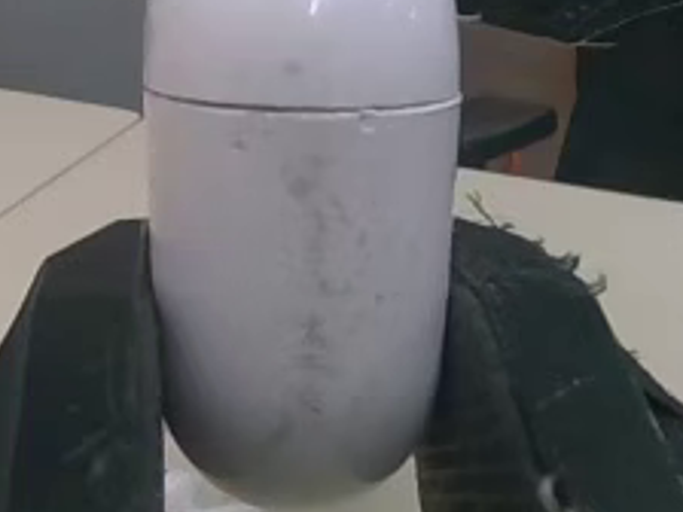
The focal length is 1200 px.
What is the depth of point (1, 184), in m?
0.571
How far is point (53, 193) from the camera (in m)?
0.560
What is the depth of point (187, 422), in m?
0.082
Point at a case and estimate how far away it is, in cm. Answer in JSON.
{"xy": [294, 187], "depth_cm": 7.5}
